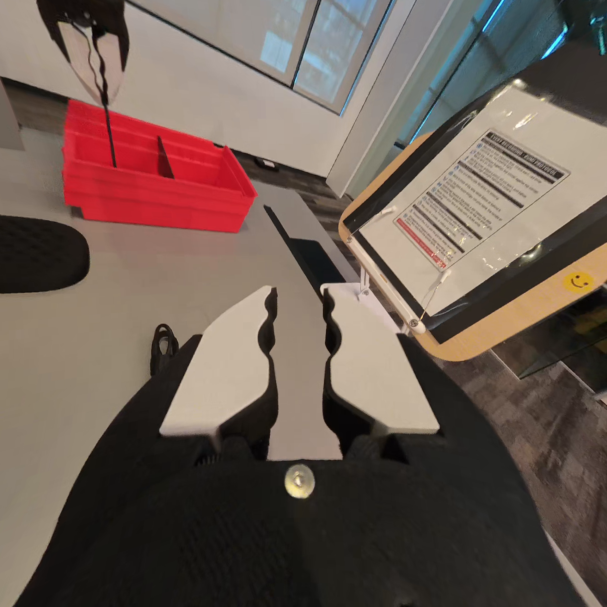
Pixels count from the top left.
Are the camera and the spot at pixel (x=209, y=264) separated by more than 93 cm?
no
